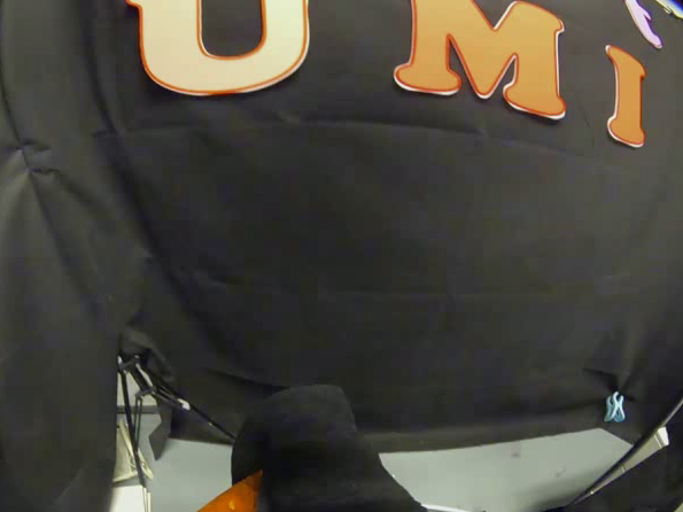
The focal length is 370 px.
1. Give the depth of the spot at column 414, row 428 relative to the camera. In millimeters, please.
1049mm.
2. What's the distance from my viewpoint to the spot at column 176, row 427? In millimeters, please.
939mm.
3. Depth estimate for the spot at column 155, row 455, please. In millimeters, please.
882mm.
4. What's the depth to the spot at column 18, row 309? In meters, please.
0.472m.
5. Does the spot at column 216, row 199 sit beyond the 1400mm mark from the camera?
No.
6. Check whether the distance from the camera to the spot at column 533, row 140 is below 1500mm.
Yes.
